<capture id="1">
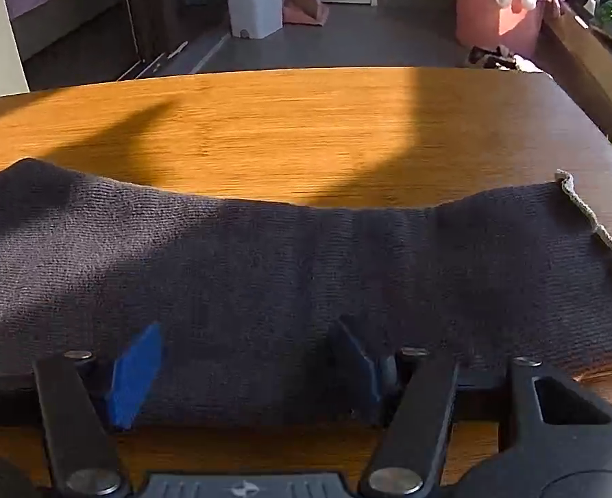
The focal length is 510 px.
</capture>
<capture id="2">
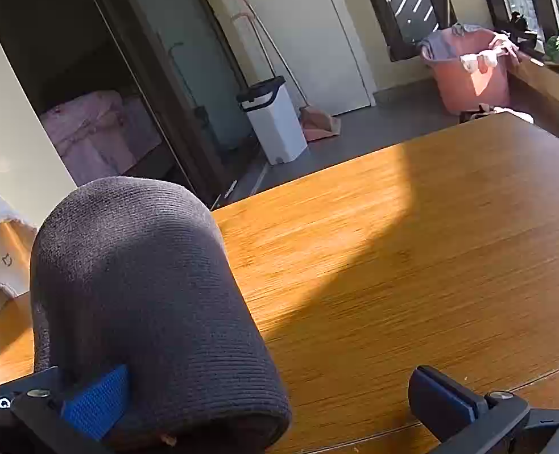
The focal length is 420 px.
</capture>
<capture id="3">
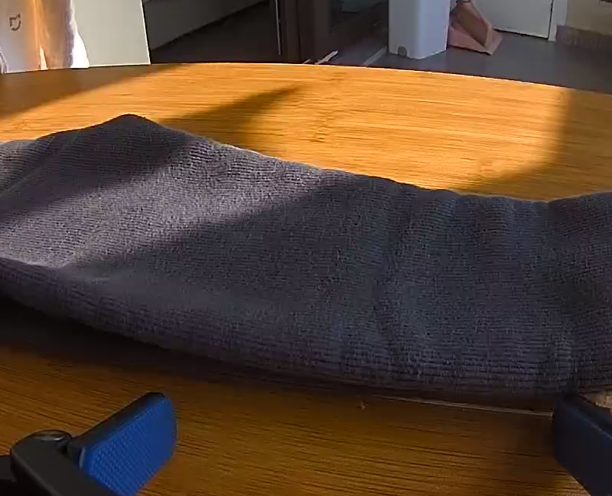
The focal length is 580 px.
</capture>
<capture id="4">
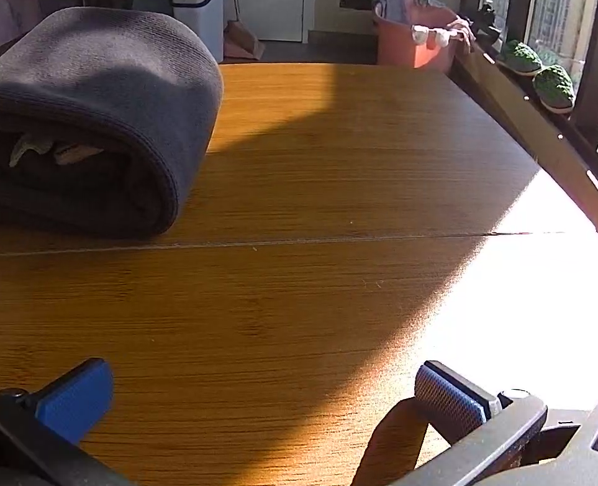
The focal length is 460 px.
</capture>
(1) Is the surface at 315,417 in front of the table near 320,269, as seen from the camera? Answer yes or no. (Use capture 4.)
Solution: Yes
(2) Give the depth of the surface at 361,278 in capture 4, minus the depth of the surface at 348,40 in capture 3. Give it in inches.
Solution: -66.7 inches
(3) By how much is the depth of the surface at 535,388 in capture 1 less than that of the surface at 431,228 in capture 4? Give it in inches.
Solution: 5.6 inches
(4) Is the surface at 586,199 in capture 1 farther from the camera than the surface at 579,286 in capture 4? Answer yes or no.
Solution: Yes
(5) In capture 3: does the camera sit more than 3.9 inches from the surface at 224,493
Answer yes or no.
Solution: Yes
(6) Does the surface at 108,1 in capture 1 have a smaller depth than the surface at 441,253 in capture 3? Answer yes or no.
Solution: No
